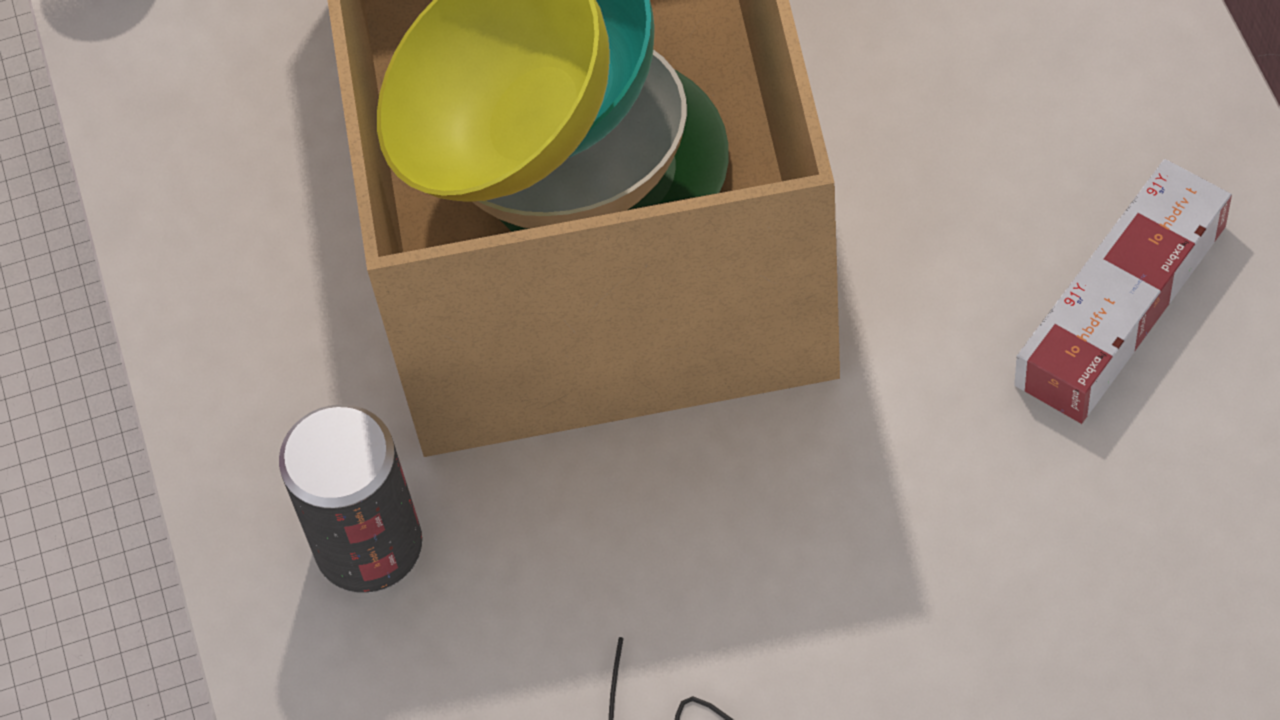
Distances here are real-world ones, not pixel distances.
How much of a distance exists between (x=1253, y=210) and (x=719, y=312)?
0.369 m

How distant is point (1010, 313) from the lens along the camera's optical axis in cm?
176.7

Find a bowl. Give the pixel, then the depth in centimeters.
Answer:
[491,94], 171.6 centimeters

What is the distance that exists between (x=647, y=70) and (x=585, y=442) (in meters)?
0.230

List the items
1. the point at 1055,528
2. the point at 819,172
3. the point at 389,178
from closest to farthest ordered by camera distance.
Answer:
the point at 819,172, the point at 1055,528, the point at 389,178

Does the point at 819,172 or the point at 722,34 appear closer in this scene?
the point at 819,172

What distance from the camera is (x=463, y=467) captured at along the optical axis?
174.2 centimetres

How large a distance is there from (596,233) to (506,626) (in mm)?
264

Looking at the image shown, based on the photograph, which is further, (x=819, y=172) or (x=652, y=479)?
(x=652, y=479)

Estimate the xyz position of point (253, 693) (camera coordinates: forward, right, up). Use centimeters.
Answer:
(167.8, -22.7, -19.6)

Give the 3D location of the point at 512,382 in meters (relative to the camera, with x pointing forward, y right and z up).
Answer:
(1.688, -0.075, -0.013)

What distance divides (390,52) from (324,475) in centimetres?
39.6

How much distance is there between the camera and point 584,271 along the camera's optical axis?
159.6cm

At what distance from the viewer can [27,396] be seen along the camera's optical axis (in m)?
2.728

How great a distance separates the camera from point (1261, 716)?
1624mm

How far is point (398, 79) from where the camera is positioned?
1.706 m

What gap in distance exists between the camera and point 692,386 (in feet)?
5.675

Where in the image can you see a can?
(351, 497)

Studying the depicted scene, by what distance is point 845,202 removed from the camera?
181.6cm
